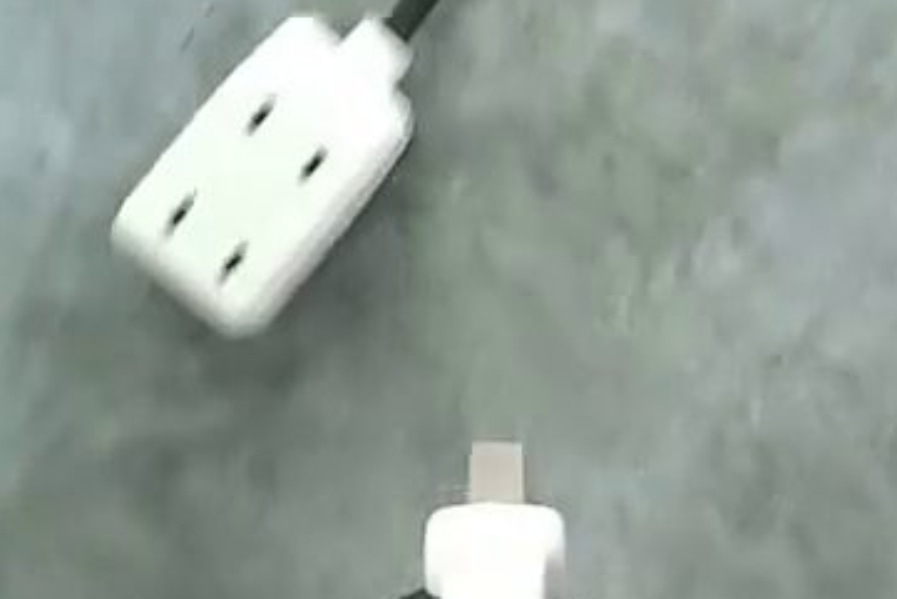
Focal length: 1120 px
How long is the white outlet socket block physically? 5.9 cm
What's the depth to the grey carpeted counter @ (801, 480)? 22.6 cm
distance from camera to the white two-prong plug? 12.8 cm
